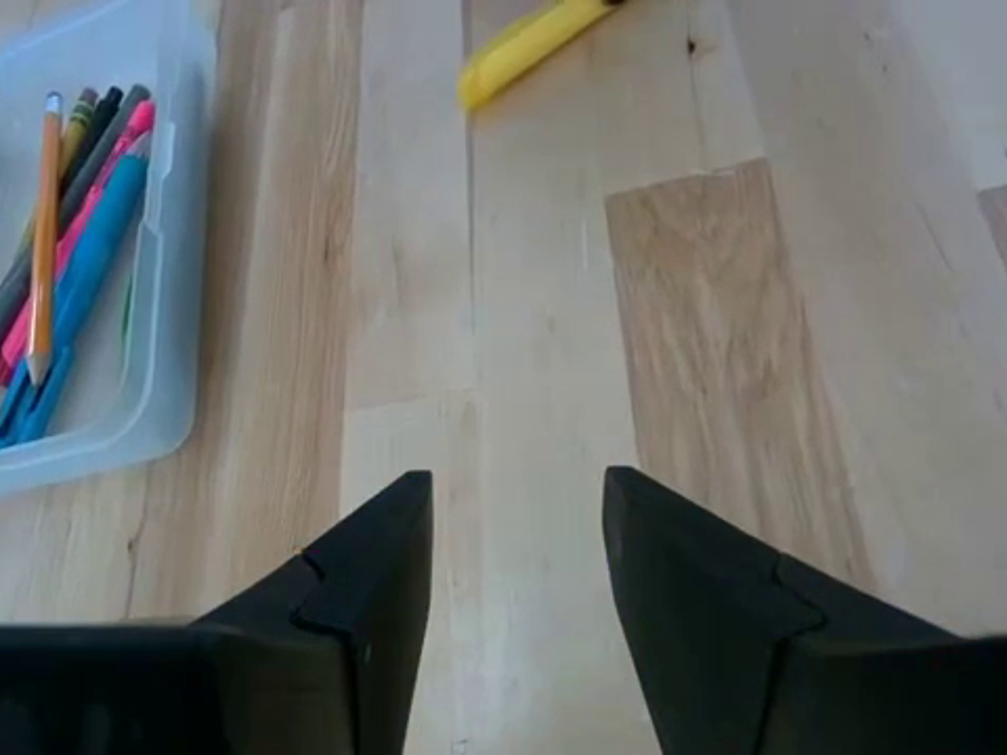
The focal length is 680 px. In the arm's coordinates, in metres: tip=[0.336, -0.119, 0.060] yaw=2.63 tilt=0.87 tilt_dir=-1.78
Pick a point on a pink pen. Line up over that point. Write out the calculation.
Pink pen: pixel (122, 145)
Where the gripper would land: (595, 579)
Gap right in the image ≈ -0.185 m
Gap up in the image ≈ 0.191 m
Image right, in the arm's axes = (cos(yaw), sin(yaw)) = (cos(2.63), sin(2.63)) = (-0.872, 0.490)
Image up, in the arm's axes = (-sin(yaw), cos(yaw)) = (-0.490, -0.872)
Move = gap right × image right + gap up × image up = -0.185 × (-0.872, 0.490) + 0.191 × (-0.490, -0.872) = (0.068, -0.257) m
Goal = tip + move = (0.336, -0.119) + (0.068, -0.257) = (0.404, -0.376) m
Length of the move = √(0.068² + (-0.257)²) = 0.266 m
Already lined up (within 0.02 m)? 0.266 ≥ 0.02, so no
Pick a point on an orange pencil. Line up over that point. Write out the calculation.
Orange pencil: pixel (47, 206)
Where the gripper would land: (595, 579)
Gap right in the image ≈ -0.214 m
Gap up in the image ≈ 0.163 m
Image right, in the arm's axes = (cos(yaw), sin(yaw)) = (cos(2.63), sin(2.63)) = (-0.872, 0.490)
Image up, in the arm's axes = (-sin(yaw), cos(yaw)) = (-0.490, -0.872)
Move = gap right × image right + gap up × image up = -0.214 × (-0.872, 0.490) + 0.163 × (-0.490, -0.872) = (0.107, -0.247) m
Goal = tip + move = (0.336, -0.119) + (0.107, -0.247) = (0.443, -0.366) m
Length of the move = √(0.107² + (-0.247)²) = 0.269 m
Already lined up (within 0.02 m)? 0.269 ≥ 0.02, so no
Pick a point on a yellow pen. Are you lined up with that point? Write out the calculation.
Yellow pen: pixel (536, 40)
Where the gripper would land: (595, 579)
Gap right in the image ≈ -0.003 m
Gap up in the image ≈ 0.179 m
Image right, in the arm's axes = (cos(yaw), sin(yaw)) = (cos(2.63), sin(2.63)) = (-0.872, 0.490)
Image up, in the arm's axes = (-sin(yaw), cos(yaw)) = (-0.490, -0.872)
Move = gap right × image right + gap up × image up = -0.003 × (-0.872, 0.490) + 0.179 × (-0.490, -0.872) = (-0.085, -0.158) m
Goal = tip + move = (0.336, -0.119) + (-0.085, -0.158) = (0.251, -0.277) m
Length of the move = √((-0.085)² + (-0.158)²) = 0.179 m
Lined up (within 0.02 m)? 0.179 ≥ 0.02, so no
